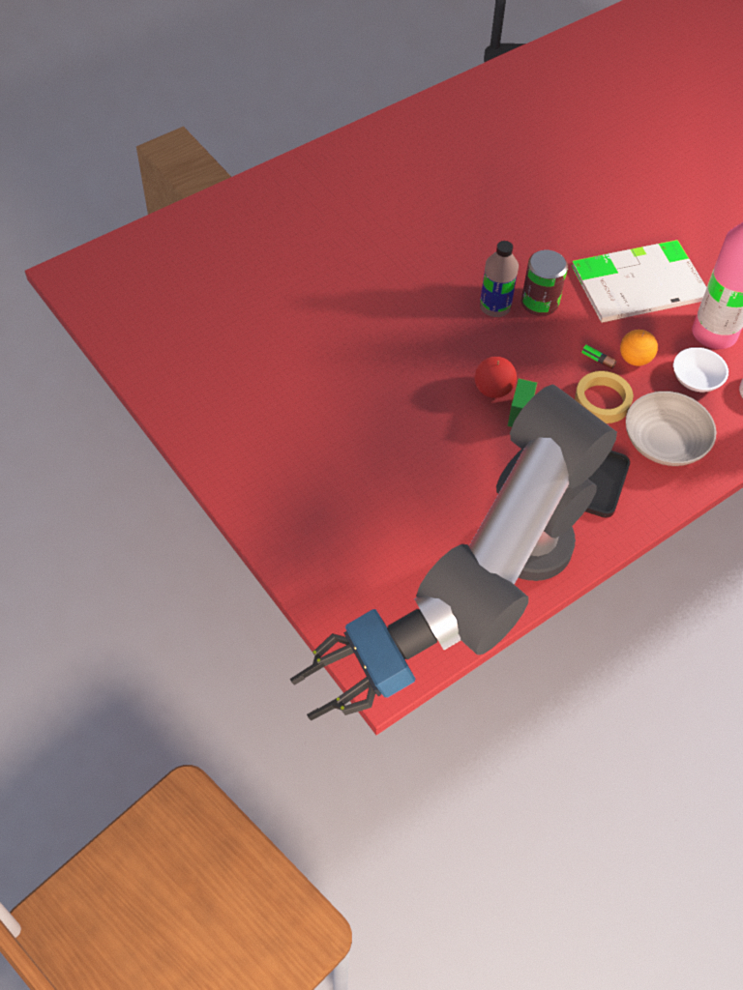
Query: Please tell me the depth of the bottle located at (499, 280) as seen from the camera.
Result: 2.20 m
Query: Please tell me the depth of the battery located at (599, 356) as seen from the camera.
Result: 2.22 m
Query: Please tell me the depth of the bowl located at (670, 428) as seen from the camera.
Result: 2.14 m
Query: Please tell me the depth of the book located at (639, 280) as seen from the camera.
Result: 2.33 m
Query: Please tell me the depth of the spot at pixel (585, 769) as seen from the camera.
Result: 2.59 m
